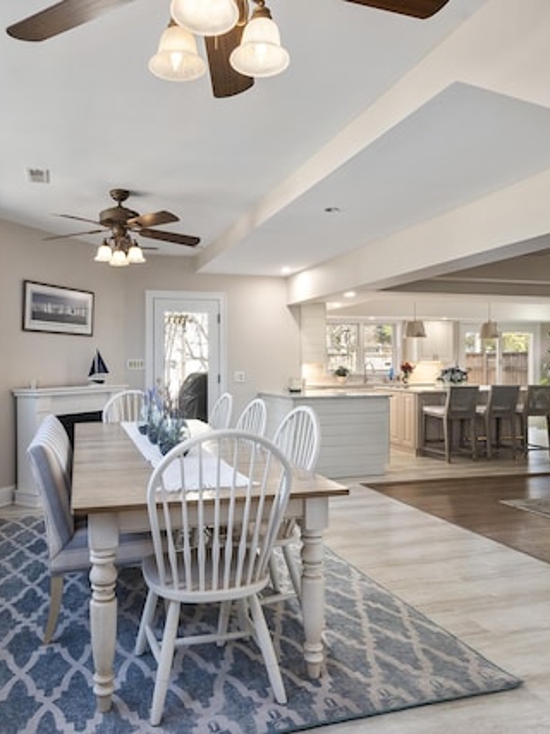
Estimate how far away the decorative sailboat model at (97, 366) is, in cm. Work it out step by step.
Edges: (100, 351), (90, 380)
True size ≈ 32.0 cm
Size in the image = √((100 - 90)² + (380 - 351)²) = 31 px
Focal length ≈ 520 px
Depth = focal length · true size / size in the image = 520 · 32.0 / 31 = 536.8 cm
